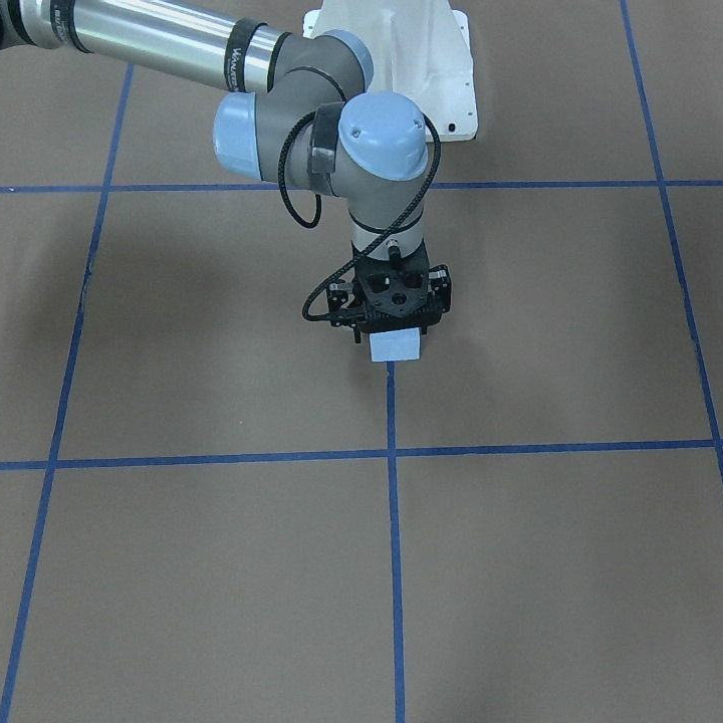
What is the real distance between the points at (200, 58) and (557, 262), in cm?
50.8
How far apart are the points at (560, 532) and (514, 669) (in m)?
0.158
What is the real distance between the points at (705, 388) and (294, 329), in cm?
53.3
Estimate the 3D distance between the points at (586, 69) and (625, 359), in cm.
51.8
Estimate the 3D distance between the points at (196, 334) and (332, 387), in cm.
19.0
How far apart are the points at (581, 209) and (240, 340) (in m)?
0.513
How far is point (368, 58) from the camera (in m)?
0.744
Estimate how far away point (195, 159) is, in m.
1.002
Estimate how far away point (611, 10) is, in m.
1.177
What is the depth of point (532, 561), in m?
0.788
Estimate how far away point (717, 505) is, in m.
0.826
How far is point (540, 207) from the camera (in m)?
0.997
